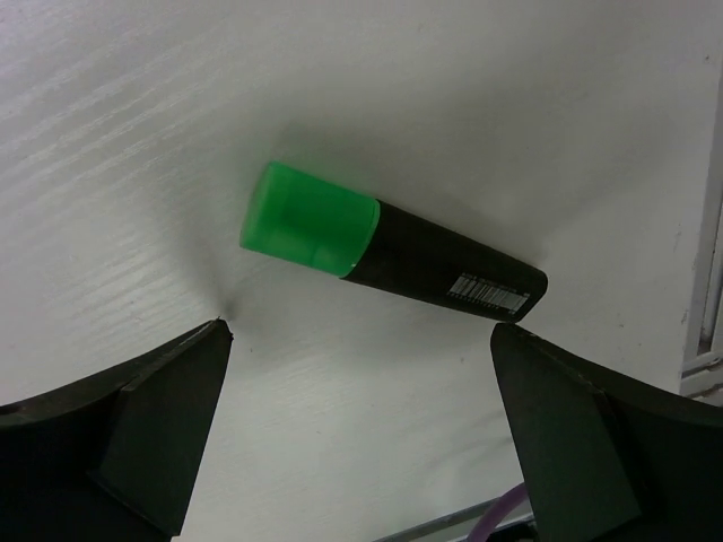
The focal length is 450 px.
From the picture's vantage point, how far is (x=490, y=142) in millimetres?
130

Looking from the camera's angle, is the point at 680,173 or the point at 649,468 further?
the point at 680,173

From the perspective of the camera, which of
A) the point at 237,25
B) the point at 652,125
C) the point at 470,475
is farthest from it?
the point at 470,475

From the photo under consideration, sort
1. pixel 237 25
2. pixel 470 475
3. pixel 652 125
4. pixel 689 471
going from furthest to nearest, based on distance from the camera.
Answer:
pixel 470 475
pixel 652 125
pixel 237 25
pixel 689 471

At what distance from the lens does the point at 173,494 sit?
0.353 feet

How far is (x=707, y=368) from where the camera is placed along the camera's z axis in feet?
0.810

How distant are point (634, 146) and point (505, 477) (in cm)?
20.1

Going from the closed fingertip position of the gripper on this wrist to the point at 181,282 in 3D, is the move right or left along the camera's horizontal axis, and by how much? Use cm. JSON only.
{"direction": "left", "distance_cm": 5.6}

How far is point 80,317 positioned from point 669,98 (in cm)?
19.4

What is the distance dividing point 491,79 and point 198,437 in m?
0.127

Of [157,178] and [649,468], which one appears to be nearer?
[649,468]

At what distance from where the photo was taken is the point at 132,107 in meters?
0.108

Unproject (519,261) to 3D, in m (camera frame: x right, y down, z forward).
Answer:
(0.055, -0.003, 0.151)

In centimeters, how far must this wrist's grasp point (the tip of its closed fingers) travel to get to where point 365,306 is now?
1.4

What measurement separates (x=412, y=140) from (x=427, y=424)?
141 millimetres

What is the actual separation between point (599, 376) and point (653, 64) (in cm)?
9.2

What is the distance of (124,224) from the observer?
0.126 metres

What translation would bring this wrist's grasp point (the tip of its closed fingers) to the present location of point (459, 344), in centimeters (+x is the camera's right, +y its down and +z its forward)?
(4.1, 1.0, 3.2)

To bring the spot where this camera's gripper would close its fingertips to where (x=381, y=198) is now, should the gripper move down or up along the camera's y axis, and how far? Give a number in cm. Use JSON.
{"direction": "up", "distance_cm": 4.2}

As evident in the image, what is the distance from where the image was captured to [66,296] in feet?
0.448

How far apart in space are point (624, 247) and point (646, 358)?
0.259 feet

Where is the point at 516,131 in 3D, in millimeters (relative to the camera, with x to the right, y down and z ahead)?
(46, -40, 129)

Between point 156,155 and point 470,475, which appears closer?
point 156,155

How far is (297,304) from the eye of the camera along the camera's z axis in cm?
15.4

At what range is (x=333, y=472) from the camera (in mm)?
224

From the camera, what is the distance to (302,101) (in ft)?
0.374

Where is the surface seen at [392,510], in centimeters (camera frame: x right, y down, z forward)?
(2.1, 14.3, 26.1)
